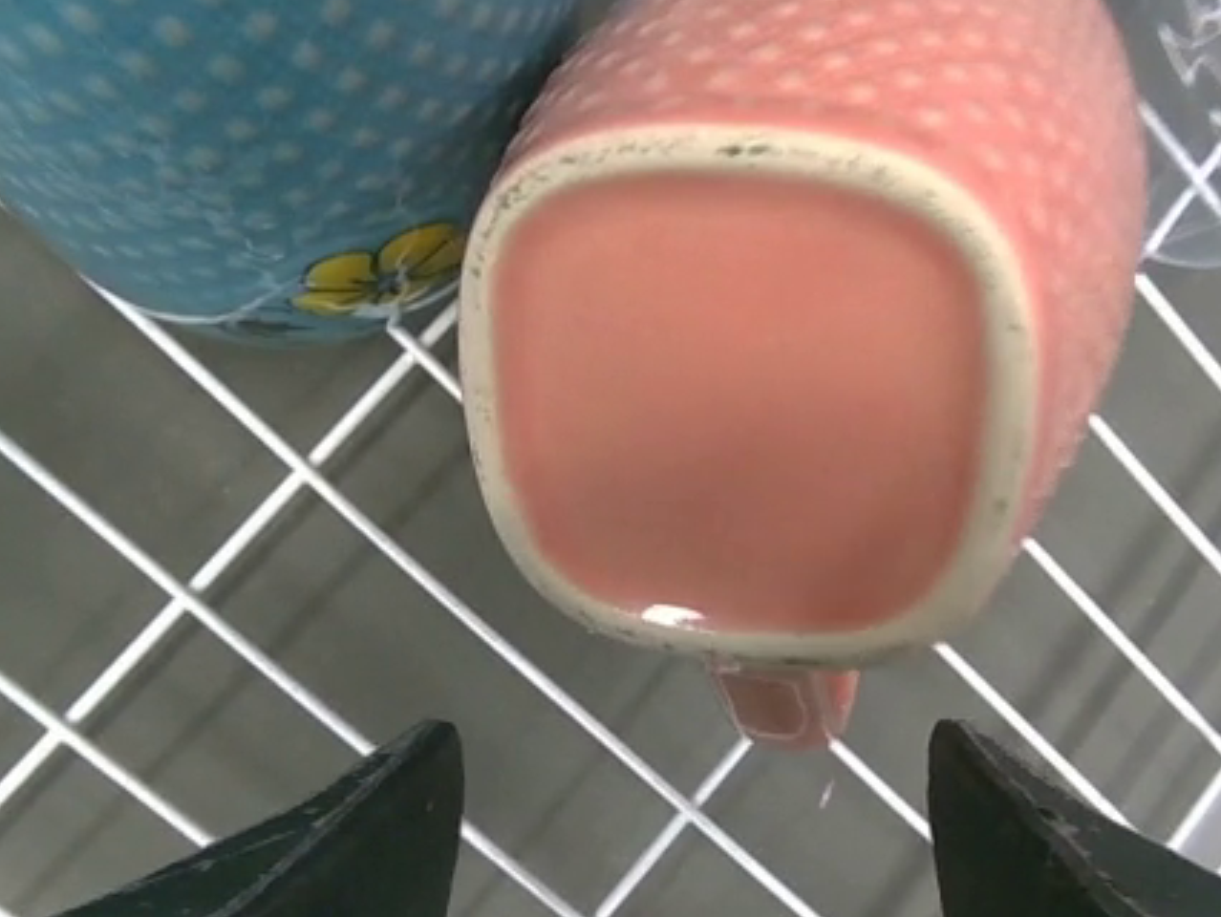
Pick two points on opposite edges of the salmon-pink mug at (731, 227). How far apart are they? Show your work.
Physical size ≈ 5.4 cm
Opposite edges: (539, 99), (1070, 453)
Size in pixels = √((1070 − 539)² + (453 − 99)²) = 638 px
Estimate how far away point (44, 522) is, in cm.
18.9
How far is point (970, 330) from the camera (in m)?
0.086
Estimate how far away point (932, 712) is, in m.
0.244
